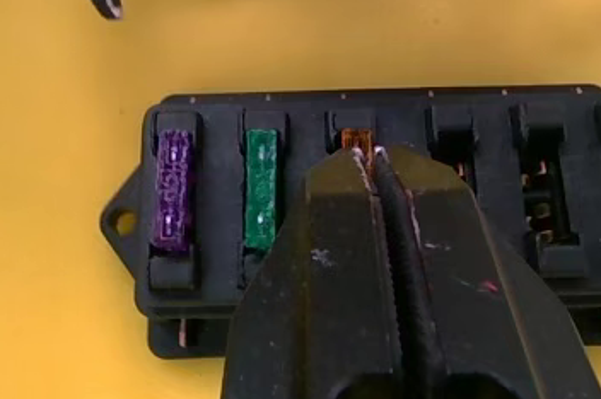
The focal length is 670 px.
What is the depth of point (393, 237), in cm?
7.6
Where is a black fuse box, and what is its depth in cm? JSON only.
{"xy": [559, 161], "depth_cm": 11.1}
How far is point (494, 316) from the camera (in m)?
0.06
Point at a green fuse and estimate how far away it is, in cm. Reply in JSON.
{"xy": [260, 225], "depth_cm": 10.3}
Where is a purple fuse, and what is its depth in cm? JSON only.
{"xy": [171, 225], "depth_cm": 10.2}
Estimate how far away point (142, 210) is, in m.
0.11
